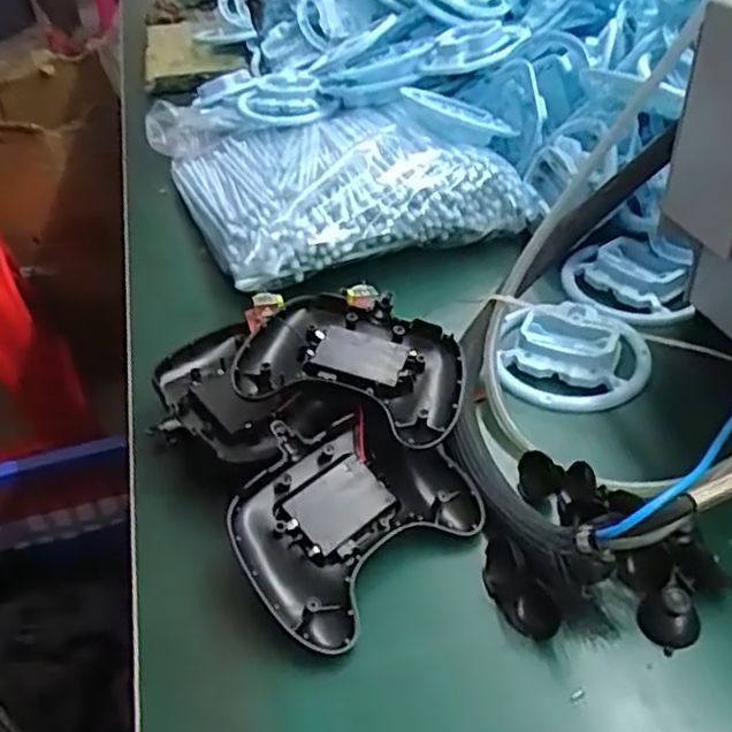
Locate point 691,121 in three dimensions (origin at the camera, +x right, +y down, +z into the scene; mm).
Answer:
(181, -136, 426)

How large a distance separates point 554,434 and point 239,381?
190 mm

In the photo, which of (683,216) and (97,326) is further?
(97,326)

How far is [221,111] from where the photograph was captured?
2.666 feet

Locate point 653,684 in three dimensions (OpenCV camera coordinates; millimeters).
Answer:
(125, 138, 332)

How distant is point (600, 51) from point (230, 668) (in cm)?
57.5

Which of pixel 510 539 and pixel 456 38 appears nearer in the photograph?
pixel 510 539

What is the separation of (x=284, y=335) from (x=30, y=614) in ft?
2.19

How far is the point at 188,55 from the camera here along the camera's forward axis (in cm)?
109.4

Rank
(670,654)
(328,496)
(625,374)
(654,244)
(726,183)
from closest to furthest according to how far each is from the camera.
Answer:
(670,654) → (328,496) → (726,183) → (625,374) → (654,244)

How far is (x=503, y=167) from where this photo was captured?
2.003 feet

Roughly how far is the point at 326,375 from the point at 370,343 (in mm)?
36

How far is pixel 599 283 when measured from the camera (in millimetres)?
562

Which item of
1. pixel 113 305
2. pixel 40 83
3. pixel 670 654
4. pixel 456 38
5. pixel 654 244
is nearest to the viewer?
pixel 670 654

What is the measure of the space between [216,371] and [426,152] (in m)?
0.26

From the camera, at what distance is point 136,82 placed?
38.75 inches

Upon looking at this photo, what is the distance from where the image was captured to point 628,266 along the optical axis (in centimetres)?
56.2

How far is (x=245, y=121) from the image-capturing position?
0.79 meters

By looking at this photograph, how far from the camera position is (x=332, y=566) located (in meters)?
0.38

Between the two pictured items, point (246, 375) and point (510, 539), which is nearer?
point (510, 539)

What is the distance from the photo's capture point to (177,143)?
0.78 m

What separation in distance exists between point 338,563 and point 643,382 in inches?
9.18

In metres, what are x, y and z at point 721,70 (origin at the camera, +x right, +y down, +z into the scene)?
(0.187, -0.156, 0.403)
